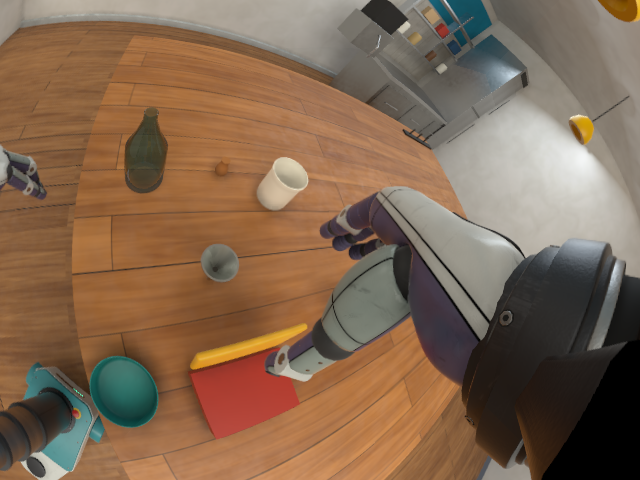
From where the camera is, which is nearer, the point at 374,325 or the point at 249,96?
the point at 374,325

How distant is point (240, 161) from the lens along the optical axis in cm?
70.0

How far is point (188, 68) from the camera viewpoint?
71.4cm

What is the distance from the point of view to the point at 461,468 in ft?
5.801

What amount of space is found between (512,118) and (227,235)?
4.787 m

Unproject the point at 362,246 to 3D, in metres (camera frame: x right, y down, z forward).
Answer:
(0.035, 0.005, 0.201)

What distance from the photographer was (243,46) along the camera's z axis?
2.508 meters

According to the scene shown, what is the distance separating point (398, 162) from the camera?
1.460 meters

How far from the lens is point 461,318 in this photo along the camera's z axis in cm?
5.1

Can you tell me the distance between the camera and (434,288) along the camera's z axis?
6.1cm

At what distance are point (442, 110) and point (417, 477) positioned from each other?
202.27 inches

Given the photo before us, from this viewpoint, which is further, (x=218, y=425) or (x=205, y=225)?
(x=205, y=225)

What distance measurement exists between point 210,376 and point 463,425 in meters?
3.378

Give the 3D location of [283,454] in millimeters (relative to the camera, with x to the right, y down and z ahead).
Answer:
(-86, 503, 416)

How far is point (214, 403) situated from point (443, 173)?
245.9cm

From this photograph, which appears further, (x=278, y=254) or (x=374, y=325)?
(x=278, y=254)

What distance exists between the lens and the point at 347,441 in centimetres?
51.8

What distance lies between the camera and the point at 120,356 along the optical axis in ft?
0.973

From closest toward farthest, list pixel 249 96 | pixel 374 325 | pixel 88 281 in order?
pixel 374 325, pixel 88 281, pixel 249 96

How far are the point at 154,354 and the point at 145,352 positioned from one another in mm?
19

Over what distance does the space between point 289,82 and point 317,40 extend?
2917 millimetres

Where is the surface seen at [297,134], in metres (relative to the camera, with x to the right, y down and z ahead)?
(-0.091, -0.429, 0.931)

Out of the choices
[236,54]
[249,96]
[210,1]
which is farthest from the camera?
[210,1]
